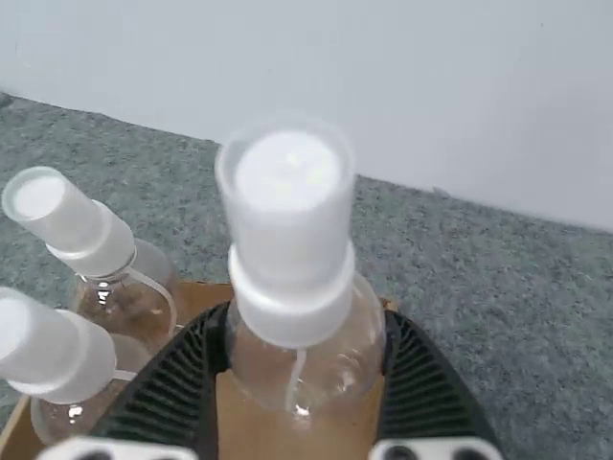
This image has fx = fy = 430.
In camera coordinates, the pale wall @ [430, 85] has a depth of 28.1 cm.
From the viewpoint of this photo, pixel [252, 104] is 33.3 cm away.
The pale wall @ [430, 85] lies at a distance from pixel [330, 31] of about 7.3 cm.
